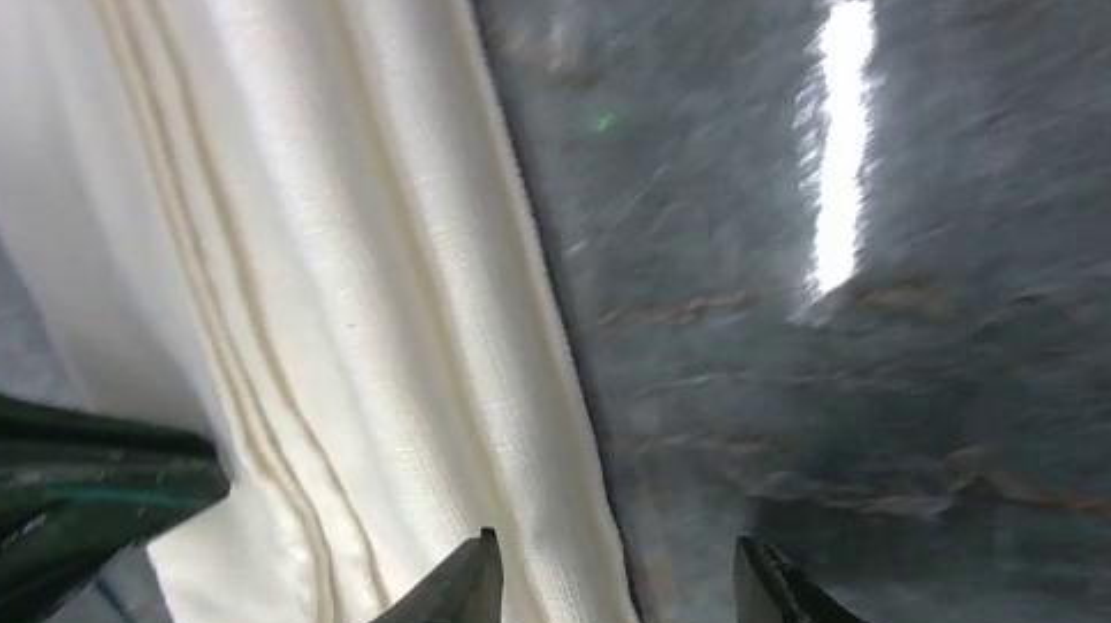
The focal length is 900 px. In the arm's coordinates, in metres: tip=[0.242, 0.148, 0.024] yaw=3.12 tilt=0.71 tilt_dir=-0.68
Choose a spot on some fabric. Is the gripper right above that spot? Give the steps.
Fabric: pixel (212, 90)
Going straight down, the gripper lands at: (666, 522)
Offset right in the picture: about -0.101 m
Offset up in the picture: about 0.069 m
Picture right, in the arm's axes = (cos(yaw), sin(yaw)) = (cos(3.12), sin(3.12)) = (-1.000, 0.022)
Picture up, in the arm's axes = (-sin(yaw), cos(yaw)) = (-0.022, -1.000)
Move = offset right * picture right + offset up * picture up = -0.101 * (-1.000, 0.022) + 0.069 * (-0.022, -1.000) = (0.099, -0.071) m
New position = tip + move = (0.242, 0.148) + (0.099, -0.071) = (0.341, 0.077) m
Length of the move = sqrt(0.099^2 + (-0.071)^2) = 0.122 m
Lined up (within 0.02 m)? 0.122 >= 0.02, so no
